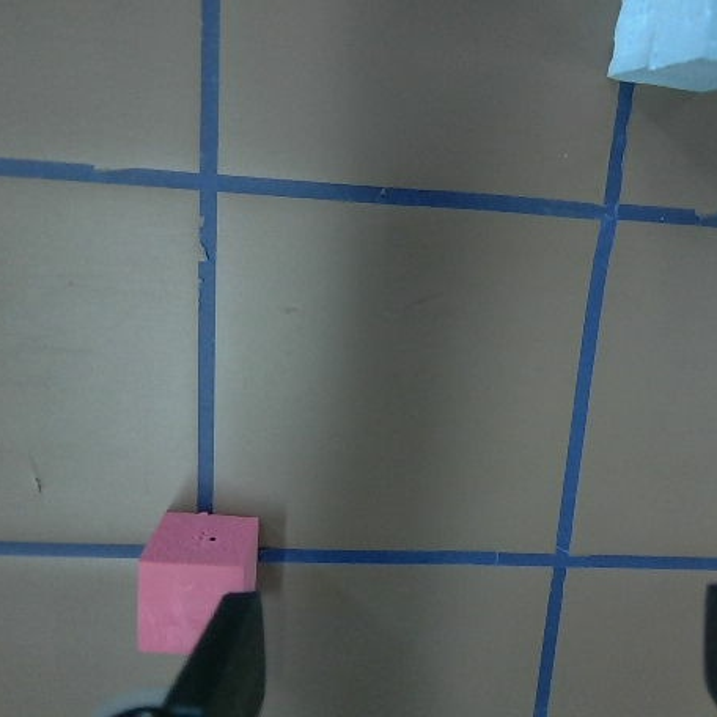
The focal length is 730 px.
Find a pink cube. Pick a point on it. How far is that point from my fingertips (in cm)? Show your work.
Where the fingertips would meet: at (479, 604), depth ~ 16.0 cm
Pink cube: at (200, 558), depth ~ 42.0 cm
Forward = object depth - fingertip depth = 42.0 - 16.0 = 26.0 cm
Right of the fingertips ~ -14.0 cm
Down from the fingertips ~ 6.7 cm
Distance = sqrt(forward**2 + right**2 + down**2) = sqrt(26.0**2 + (-14.0)**2 + 6.7**2) = 30.3 cm
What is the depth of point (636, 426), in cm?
48.3
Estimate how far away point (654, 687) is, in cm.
53.6
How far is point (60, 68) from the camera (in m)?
0.398
